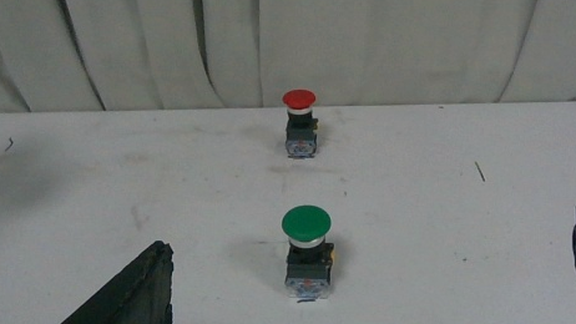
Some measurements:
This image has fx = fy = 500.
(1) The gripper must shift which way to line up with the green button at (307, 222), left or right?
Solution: left
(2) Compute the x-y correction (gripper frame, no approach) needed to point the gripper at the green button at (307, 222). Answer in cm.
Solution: 1.5 left / 18.6 down
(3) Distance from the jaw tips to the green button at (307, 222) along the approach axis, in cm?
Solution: 22.5
